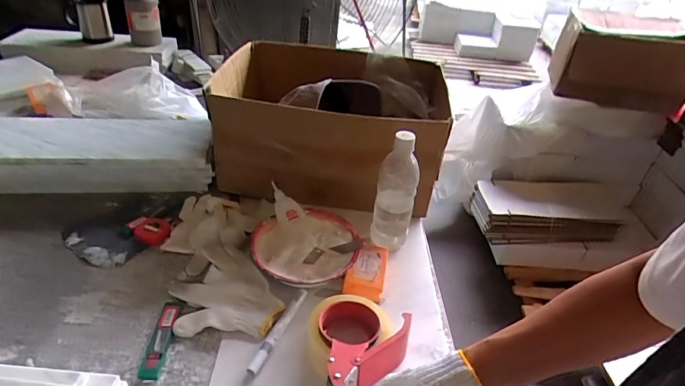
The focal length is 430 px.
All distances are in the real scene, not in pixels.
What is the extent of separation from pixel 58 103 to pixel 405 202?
866 millimetres

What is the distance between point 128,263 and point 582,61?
1598 mm

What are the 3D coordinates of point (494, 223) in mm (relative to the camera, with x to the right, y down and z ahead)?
(542, 107, 1550)

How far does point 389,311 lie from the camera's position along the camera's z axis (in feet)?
2.040

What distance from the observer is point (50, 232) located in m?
0.743

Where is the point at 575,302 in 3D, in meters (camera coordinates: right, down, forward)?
(0.217, 0.102, 0.404)

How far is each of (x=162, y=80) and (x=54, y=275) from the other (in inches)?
22.86

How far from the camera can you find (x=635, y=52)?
1536 mm

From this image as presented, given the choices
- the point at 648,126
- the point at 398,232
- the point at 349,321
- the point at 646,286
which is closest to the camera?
the point at 646,286

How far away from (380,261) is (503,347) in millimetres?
276

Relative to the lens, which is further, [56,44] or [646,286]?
[56,44]

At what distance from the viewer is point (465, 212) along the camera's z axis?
1.926 metres

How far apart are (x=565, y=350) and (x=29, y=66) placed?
1.388 m

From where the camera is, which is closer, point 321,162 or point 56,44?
point 321,162

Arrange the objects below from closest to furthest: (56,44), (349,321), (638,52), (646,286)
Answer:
(646,286)
(349,321)
(56,44)
(638,52)

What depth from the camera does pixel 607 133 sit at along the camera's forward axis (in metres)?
1.689

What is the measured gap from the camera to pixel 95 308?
626mm

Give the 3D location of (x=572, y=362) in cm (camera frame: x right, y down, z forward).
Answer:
(21.5, 15.7, 40.4)

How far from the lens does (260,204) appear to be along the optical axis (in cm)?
82.4

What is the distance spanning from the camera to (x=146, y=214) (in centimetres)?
77.2

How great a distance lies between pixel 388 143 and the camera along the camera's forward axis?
0.731 m

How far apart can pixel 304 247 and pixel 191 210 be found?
26.3cm

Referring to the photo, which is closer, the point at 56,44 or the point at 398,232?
the point at 398,232
